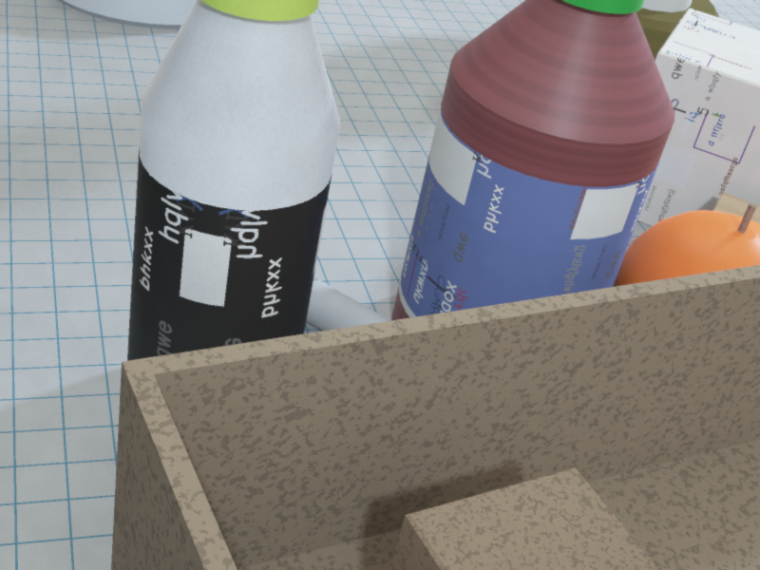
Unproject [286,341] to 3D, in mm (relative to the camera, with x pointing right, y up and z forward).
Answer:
(-21, -13, 241)

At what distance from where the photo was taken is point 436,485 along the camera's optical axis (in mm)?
293

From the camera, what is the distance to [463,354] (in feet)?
0.868

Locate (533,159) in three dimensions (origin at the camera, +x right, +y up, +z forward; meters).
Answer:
(0.043, 0.035, 0.302)

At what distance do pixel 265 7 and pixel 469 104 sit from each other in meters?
0.084

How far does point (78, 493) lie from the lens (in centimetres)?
29.2

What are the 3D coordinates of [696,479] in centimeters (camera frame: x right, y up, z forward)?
(9.8, -6.0, 33.6)

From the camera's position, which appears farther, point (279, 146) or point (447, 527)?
point (279, 146)

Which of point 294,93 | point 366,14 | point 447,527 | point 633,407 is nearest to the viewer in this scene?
point 447,527

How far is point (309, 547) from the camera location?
0.936 feet

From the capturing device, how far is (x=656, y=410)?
1.046 ft

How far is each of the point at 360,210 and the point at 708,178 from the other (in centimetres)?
14.3

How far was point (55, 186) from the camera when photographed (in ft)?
1.342

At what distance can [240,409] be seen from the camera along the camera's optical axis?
0.242 meters

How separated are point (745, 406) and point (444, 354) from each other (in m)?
0.128

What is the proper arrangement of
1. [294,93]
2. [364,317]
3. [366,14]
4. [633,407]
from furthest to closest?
[366,14] > [364,317] > [633,407] > [294,93]

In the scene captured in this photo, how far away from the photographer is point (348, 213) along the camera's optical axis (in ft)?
1.413

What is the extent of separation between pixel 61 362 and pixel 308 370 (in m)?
0.120

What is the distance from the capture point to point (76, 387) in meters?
0.325

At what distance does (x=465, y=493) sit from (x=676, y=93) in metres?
0.210

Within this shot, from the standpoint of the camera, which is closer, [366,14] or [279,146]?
[279,146]

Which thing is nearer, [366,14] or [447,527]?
[447,527]

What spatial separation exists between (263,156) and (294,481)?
0.079 metres
